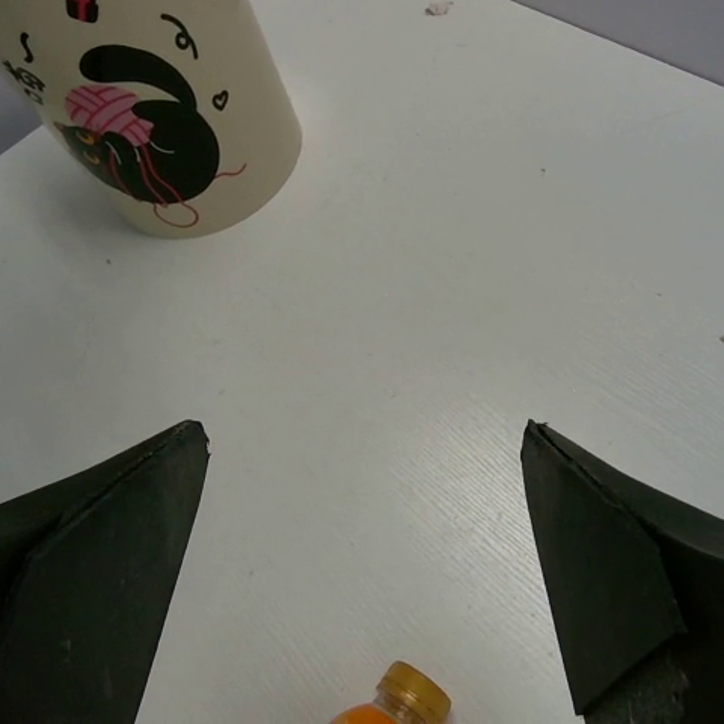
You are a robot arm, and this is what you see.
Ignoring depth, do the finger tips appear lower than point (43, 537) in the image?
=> No.
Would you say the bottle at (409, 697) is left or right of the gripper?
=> To line up with the bottle at (409, 697), the gripper must shift right.
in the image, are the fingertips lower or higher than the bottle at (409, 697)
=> The fingertips are higher in the image.
